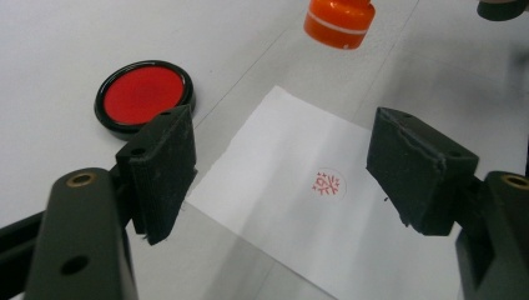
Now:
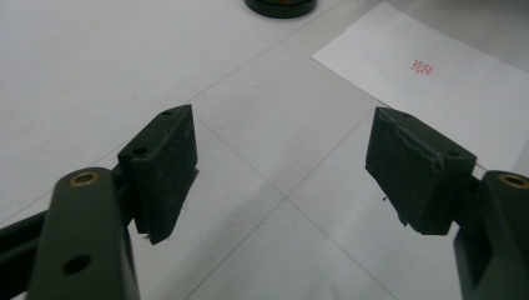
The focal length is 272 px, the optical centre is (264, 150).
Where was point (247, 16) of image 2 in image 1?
[106, 148]
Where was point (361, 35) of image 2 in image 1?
[250, 145]
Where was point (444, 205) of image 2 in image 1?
on the gripper
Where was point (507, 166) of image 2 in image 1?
out of view
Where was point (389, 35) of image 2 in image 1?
[285, 137]
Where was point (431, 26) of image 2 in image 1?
[334, 110]
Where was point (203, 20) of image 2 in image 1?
[47, 167]
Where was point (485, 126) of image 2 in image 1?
[409, 265]
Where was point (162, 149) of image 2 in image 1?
on the gripper
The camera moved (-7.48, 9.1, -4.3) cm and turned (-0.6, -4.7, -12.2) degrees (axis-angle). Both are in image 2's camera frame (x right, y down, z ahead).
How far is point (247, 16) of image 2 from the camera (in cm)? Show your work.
In image 1: (106, 148)
Lens distortion: small
Corrected for the turn = (106, 148) rotated by (0.6, 4.7, 12.2) degrees = (138, 116)
Disparity in x = 138 − 247 = -109 px
Pixels from centre = 138 − 264 = -126 px
Depth = (focal length × move right − pixels from centre × move ahead) ÷ disparity = (272 × (-7.48) − (-126) × (-4.3)) ÷ (-109) = (-2034.56 − 541.8) ÷ (-109) = -2576.36 ÷ (-109) = 23.6 cm
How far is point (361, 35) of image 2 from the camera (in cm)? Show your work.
In image 1: (250, 145)
Lens distortion: small
Corrected for the turn = (250, 145) rotated by (0.6, 4.7, 12.2) degrees = (274, 142)
Disparity in y = 142 − 35 = 107 px
Pixels from centre = 142 − 150 = -8 px
Depth = (focal length × move down − pixels from centre × move ahead) ÷ disparity = (272 × 9.1 − (-8) × (-4.3)) ÷ 107 = (2475.2 − 34.4) ÷ 107 = 2440.8 ÷ 107 = 22.8 cm
